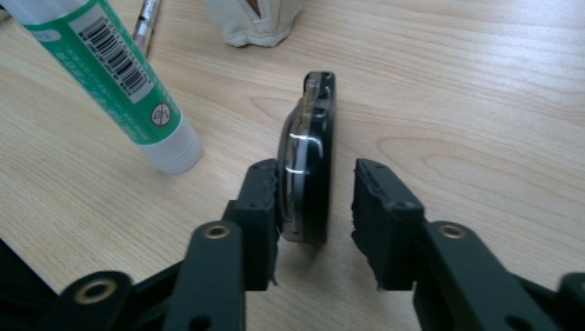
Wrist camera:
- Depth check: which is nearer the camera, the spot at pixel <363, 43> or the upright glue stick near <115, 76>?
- the upright glue stick near <115, 76>
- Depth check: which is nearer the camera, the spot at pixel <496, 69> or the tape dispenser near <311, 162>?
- the tape dispenser near <311, 162>
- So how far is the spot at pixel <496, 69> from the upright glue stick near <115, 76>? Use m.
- around 0.178 metres
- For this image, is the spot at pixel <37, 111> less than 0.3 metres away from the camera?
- yes
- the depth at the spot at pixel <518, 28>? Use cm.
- around 17.1 centimetres
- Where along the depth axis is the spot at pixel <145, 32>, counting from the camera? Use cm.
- around 22.5 centimetres
